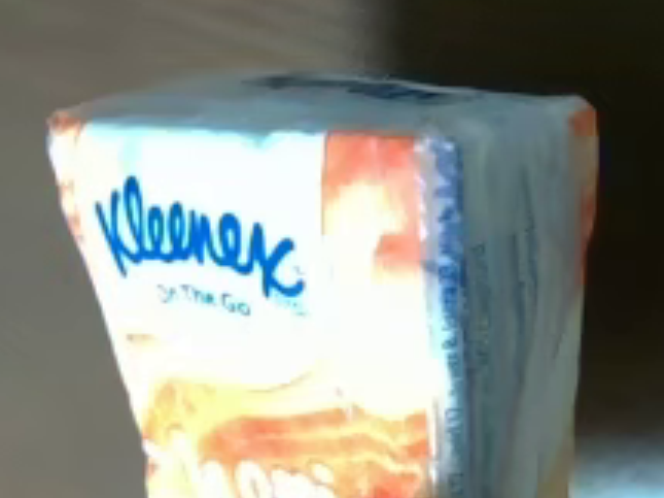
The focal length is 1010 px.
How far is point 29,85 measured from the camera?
17.3 cm

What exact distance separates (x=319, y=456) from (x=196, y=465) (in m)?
0.018

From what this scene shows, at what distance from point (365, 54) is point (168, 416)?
5.5 cm

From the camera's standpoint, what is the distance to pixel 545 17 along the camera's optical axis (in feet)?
0.377

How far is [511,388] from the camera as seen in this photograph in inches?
3.51

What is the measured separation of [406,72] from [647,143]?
3.3 centimetres

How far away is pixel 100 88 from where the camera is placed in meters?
0.163

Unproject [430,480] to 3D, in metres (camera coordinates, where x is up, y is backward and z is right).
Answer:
(-0.019, -0.083, 0.008)

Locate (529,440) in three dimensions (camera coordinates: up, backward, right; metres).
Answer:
(-0.018, -0.095, 0.019)

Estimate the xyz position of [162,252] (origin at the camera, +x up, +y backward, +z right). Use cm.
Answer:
(0.0, -9.6, -1.6)

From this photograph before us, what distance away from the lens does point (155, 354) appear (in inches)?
3.98

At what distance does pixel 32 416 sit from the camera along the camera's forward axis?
8.00 inches

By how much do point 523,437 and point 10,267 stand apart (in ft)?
0.414

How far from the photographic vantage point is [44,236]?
0.183 metres

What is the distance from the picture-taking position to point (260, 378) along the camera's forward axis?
0.093 meters

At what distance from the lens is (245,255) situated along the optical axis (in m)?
0.089
